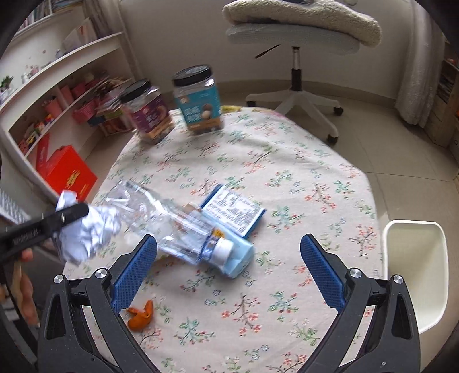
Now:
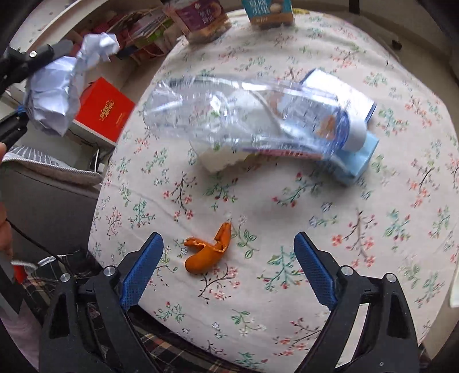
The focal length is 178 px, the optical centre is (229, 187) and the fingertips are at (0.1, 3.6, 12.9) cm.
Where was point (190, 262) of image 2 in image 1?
[130, 322]
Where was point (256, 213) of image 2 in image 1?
[171, 295]
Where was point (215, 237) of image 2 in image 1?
[144, 308]
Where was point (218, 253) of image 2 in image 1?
[145, 318]
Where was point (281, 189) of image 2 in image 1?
[186, 280]
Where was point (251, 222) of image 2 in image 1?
[168, 300]
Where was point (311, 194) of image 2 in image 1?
[206, 284]
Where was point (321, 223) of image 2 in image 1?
[213, 303]
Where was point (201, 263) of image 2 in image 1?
[137, 324]
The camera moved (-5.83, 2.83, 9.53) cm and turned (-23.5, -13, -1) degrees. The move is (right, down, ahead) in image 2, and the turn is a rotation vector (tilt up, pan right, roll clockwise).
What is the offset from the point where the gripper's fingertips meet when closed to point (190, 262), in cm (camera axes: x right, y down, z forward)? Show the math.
In image 1: (130, 322)
Lens distortion: too large to triangulate
Depth: about 16.7 cm
Right of the camera: about -4.0 cm
Down from the camera: about 7.7 cm
From the fingertips = (right, down, depth) - fingertips = (-4.0, 7.7, 16.7) - (0.1, 3.6, 12.9) = (-4.1, 4.1, 3.8) cm
Would the fingertips close on that exact spot? no
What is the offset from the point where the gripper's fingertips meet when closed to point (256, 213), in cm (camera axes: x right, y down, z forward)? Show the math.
In image 1: (171, 295)
Lens distortion: too large to triangulate
Depth: about 17.2 cm
Right of the camera = (x - centre x) * depth / focal length = (256 - 229) * 17.2 / 178 = 2.6 cm
Down from the camera = (y - centre y) * depth / focal length = (213 - 187) * 17.2 / 178 = 2.5 cm
From the fingertips = (right, down, depth) - fingertips = (2.6, 2.5, 17.2) - (0.1, 3.6, 12.9) = (2.5, -1.1, 4.3) cm
Would the fingertips close on that exact spot? no
